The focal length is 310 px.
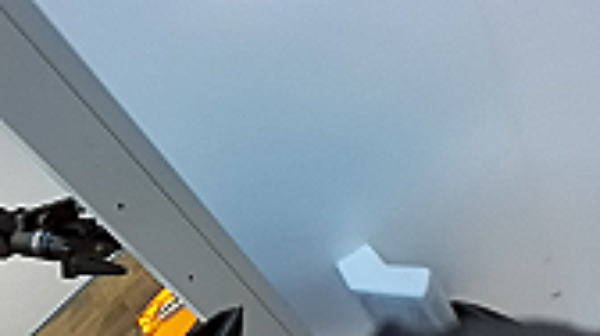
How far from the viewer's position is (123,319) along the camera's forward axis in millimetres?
2167

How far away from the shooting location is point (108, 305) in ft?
7.885
